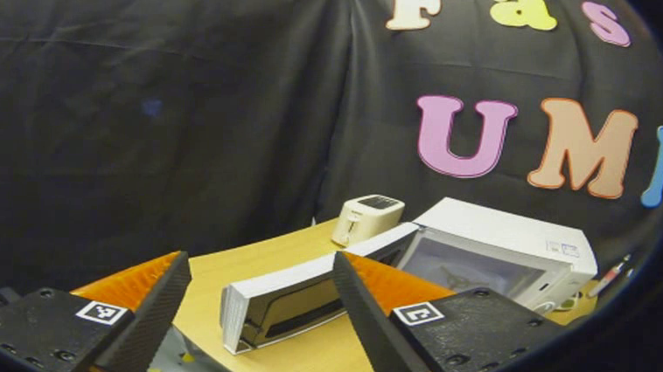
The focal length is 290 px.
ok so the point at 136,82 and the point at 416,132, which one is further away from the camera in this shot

point at 416,132

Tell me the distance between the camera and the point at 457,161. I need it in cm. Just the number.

77.9

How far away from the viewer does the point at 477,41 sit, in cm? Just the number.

67.6

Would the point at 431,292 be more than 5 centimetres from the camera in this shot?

yes

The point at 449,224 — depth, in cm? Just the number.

50.6

